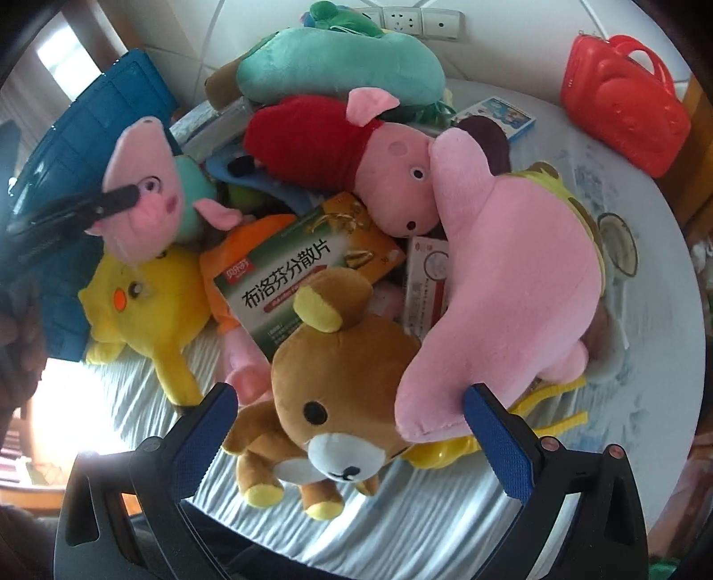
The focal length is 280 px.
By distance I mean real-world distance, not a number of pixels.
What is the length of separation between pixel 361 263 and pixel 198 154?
225 mm

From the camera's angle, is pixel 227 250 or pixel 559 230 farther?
pixel 227 250

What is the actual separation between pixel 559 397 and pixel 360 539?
0.255 m

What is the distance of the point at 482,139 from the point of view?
0.799ft

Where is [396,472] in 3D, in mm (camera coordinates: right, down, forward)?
(44, 163, 230)

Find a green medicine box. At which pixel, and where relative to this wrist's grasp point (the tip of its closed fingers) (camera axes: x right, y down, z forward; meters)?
[303,267], offset (-0.040, -0.066, 0.086)

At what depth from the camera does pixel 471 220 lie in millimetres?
158

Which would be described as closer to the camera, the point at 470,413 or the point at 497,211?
the point at 470,413

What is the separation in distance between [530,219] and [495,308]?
65 mm

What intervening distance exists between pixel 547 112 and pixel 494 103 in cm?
14.6

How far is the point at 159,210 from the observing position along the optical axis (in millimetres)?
172

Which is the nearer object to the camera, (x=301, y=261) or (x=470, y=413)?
(x=470, y=413)

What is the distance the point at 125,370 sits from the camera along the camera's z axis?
1.061 ft

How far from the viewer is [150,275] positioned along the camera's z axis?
8.96 inches

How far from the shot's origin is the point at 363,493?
198mm

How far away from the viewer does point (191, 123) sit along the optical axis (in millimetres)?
557

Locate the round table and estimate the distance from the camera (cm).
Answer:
(445, 517), 20.3 cm

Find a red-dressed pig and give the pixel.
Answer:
(334, 147)

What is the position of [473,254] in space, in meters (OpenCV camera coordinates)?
(0.073, -0.030, 0.151)

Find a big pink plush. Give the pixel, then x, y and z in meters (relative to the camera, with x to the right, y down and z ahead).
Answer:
[513, 276], at (0.087, -0.015, 0.129)

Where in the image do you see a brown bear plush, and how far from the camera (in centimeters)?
(338, 379), 14.7 centimeters

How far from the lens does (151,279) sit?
227mm
